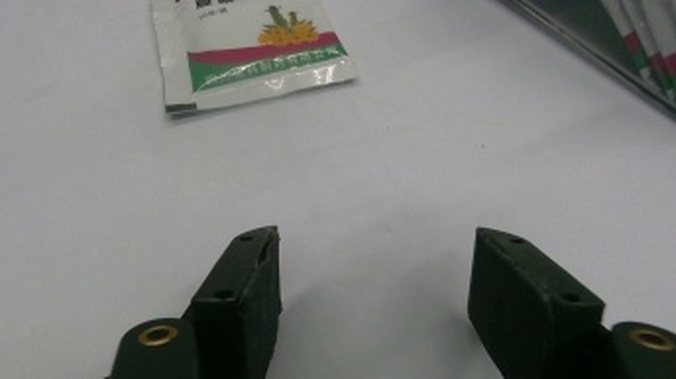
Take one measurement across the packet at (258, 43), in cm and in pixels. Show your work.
Actual size ≈ 7.0 cm
Endpoints: (162, 57), (334, 33)
Size in the image = √((334 − 162)² + (57 − 33)²) = 174 px
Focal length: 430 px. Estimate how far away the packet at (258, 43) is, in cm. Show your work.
Distance = focal length × actual size / size in the image = 430 × 7.0 / 174 = 17.3 cm
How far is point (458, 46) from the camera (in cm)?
17.4
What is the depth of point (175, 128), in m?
0.15
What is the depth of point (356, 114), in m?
0.15
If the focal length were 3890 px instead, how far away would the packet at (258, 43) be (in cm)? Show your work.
Distance = focal length × actual size / size in the image = 3890 × 7.0 / 174 = 156.5 cm
